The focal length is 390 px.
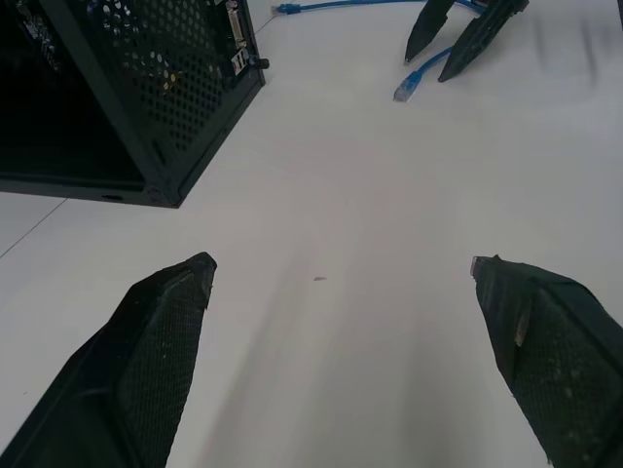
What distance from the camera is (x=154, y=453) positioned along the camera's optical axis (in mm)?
67

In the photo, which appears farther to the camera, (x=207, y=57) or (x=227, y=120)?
(x=227, y=120)

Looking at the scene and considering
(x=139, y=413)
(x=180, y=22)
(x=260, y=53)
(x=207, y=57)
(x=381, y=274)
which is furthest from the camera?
(x=260, y=53)

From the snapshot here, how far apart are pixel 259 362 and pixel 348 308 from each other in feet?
0.166

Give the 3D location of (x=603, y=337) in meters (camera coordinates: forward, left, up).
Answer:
(0.061, -0.047, -0.016)

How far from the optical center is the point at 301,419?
15.9cm

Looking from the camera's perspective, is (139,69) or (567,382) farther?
(139,69)

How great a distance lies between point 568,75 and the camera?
1.030 feet

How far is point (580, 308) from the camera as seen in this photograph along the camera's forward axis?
6.7 centimetres

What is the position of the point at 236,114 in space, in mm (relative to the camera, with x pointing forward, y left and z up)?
(335, 66, 107)

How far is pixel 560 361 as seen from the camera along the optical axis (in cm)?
6.7

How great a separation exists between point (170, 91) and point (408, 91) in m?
0.189

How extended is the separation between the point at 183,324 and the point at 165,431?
21 millimetres

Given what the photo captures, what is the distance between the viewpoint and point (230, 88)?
322mm

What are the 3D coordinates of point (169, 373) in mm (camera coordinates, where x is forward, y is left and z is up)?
(74, 27, -27)

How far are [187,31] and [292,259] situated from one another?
0.578 feet

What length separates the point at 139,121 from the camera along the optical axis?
226mm

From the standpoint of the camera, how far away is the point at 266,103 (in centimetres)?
35.4

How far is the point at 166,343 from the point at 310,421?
10.6 centimetres

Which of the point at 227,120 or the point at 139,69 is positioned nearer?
the point at 139,69

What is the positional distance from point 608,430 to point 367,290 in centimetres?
14.4

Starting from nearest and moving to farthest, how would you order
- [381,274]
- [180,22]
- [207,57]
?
1. [381,274]
2. [180,22]
3. [207,57]

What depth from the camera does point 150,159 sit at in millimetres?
239
